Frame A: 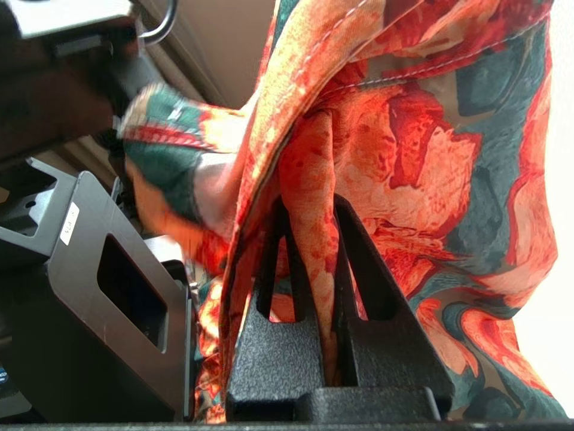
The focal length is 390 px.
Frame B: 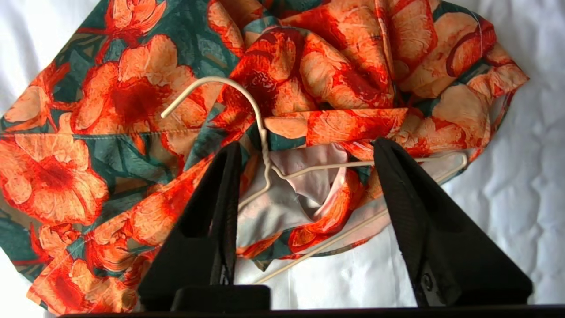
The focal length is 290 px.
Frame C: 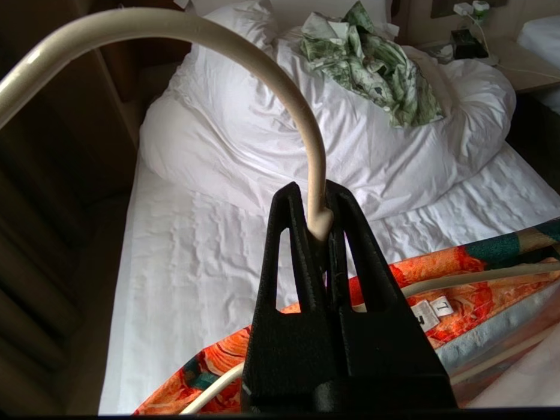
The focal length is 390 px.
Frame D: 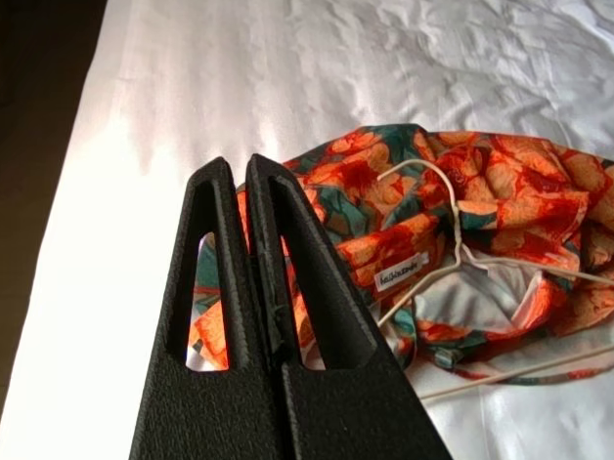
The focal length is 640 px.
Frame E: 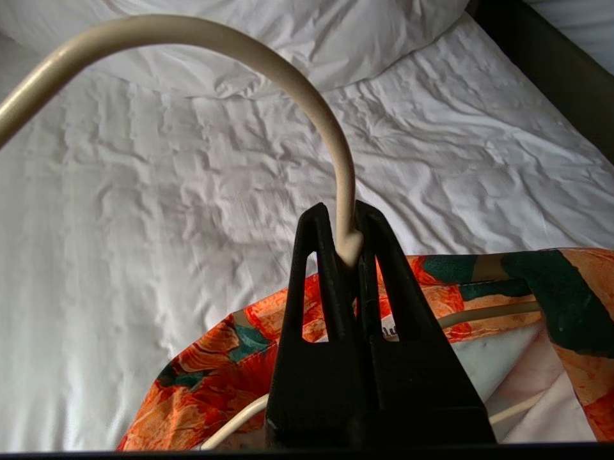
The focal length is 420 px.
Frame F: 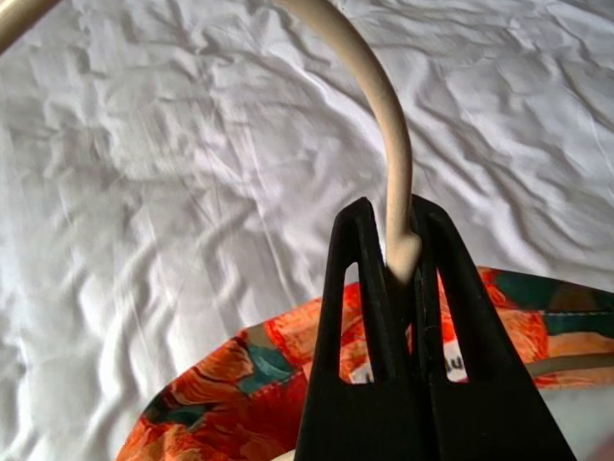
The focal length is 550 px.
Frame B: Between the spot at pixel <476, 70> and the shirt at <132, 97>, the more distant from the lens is the spot at pixel <476, 70>.
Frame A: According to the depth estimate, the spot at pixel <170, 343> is 44 centimeters from the camera.
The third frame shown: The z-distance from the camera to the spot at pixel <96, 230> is 205 centimeters.
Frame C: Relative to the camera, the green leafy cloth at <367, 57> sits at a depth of 96 centimeters.
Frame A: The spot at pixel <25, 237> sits 27 centimeters from the camera.
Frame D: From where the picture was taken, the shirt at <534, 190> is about 67 centimeters away.
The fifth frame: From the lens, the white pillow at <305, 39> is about 81 centimeters away.
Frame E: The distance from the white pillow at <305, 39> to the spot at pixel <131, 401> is 69 centimeters.
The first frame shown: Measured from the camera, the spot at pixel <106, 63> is 16 centimeters away.
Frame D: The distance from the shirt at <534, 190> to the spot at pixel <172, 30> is 54 centimeters.
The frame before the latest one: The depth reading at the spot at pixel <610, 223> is 67 centimeters.
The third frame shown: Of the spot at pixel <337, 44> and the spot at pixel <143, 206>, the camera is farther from the spot at pixel <143, 206>.
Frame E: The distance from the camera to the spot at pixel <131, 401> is 53 centimeters.
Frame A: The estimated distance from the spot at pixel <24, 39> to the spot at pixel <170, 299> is 38 centimeters.
